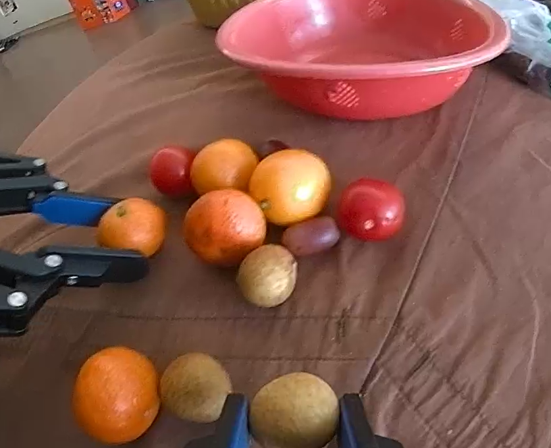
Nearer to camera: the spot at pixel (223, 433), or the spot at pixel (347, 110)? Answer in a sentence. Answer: The spot at pixel (223, 433) sits closer.
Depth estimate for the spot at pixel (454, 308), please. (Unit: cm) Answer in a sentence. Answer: It's roughly 15.5 centimetres from the lens.
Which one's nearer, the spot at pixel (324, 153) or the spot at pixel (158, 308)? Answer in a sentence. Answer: The spot at pixel (158, 308) is closer.
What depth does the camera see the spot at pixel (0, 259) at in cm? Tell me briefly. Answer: About 14.1 centimetres from the camera.
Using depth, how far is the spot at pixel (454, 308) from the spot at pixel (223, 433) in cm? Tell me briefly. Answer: approx 11.4 centimetres
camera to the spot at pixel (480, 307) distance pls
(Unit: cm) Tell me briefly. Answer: 15.3 centimetres or so.
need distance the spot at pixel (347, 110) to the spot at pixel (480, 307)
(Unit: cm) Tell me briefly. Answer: About 13.6 centimetres apart.
